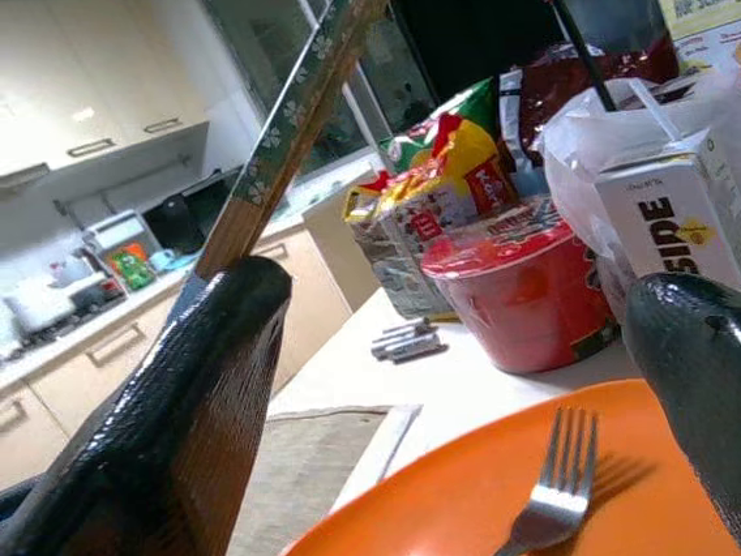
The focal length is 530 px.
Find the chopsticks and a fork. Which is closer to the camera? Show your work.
Chopsticks: pixel (308, 101), depth ≈ 10.2 cm
Fork: pixel (556, 492), depth ≈ 21.1 cm
Depths: 10.2 < 21.1
Closer to the camera: chopsticks
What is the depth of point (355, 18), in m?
0.104
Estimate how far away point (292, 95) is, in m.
0.102
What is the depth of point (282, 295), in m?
0.093
